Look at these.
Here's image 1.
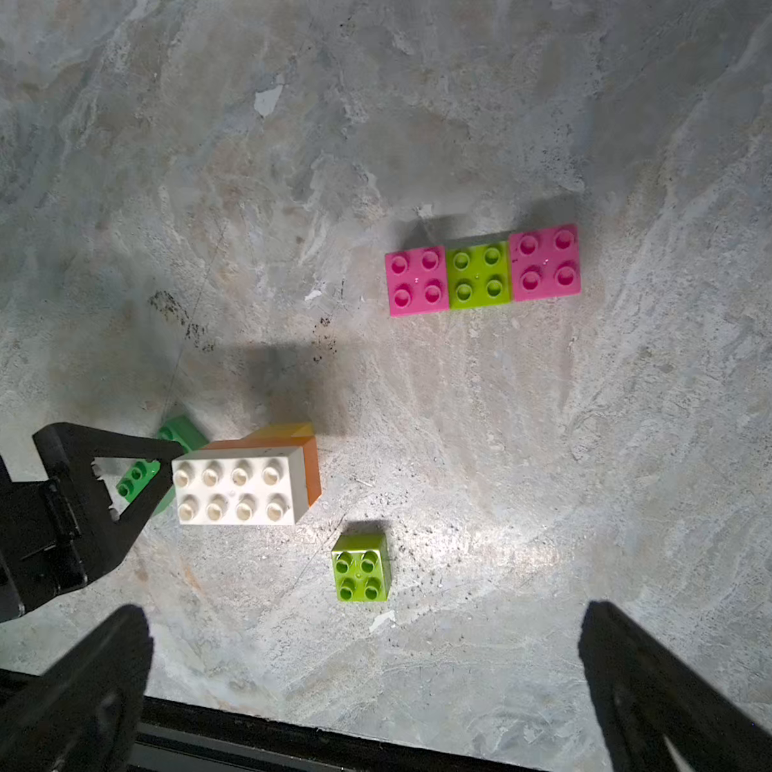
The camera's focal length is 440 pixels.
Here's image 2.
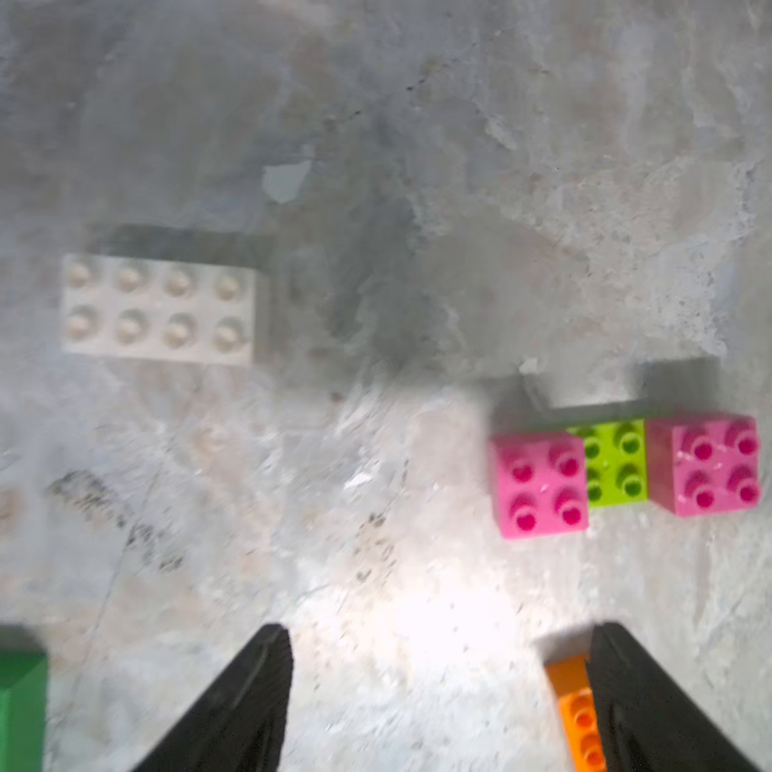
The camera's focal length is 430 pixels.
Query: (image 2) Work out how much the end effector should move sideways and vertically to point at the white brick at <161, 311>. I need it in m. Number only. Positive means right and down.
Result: [-0.099, -0.043]
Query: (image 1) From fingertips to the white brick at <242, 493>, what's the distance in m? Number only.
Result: 0.130
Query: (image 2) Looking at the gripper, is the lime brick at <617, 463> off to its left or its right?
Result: right
